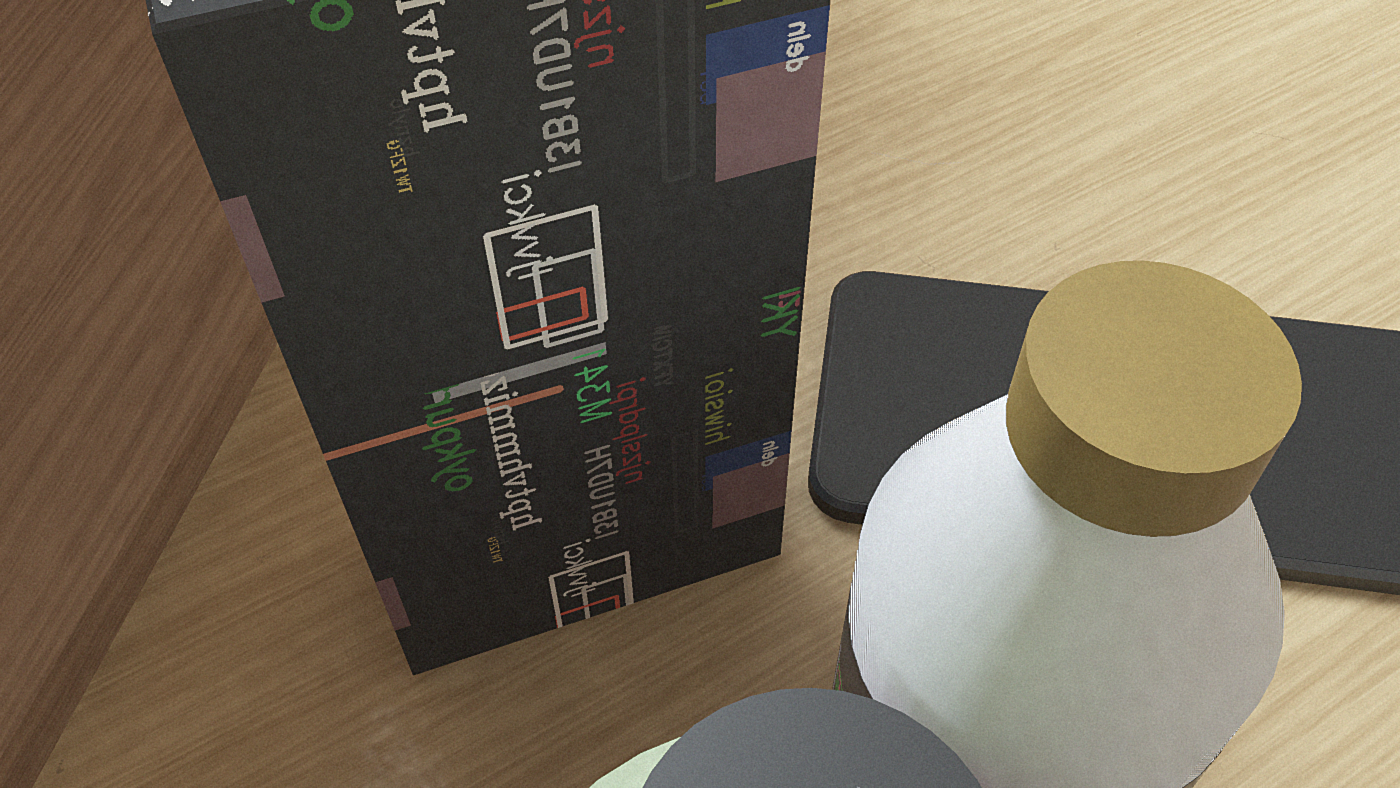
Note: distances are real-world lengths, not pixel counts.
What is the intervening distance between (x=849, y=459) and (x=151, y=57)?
0.243 m

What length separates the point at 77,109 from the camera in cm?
38.5

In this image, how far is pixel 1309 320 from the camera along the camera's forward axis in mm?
348

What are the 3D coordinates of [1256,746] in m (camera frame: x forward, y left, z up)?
(0.287, -0.119, -0.075)

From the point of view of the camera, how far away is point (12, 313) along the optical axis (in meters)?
0.339

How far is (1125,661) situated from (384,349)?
0.119 meters

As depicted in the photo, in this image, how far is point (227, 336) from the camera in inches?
13.17

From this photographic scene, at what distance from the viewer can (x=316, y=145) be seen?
0.177 meters

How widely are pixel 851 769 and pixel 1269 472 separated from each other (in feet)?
0.803

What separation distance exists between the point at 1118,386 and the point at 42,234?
0.306 m

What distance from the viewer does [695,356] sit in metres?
0.242

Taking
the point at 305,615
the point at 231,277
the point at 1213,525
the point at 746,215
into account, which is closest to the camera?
the point at 1213,525

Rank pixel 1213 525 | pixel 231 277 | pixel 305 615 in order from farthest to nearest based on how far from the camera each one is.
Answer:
pixel 231 277 → pixel 305 615 → pixel 1213 525

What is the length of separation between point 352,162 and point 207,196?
0.667ft

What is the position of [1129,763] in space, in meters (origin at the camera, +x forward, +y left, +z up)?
(0.170, -0.054, -0.047)

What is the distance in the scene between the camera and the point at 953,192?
1.267ft

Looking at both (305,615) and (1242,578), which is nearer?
(1242,578)

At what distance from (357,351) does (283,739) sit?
0.388ft

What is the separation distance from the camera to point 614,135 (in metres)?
0.194

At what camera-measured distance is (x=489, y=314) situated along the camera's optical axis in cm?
21.4

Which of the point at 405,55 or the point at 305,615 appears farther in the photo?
the point at 305,615

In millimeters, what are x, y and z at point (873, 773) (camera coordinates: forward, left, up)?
(107, -14, -30)

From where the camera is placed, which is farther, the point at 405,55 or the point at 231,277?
the point at 231,277
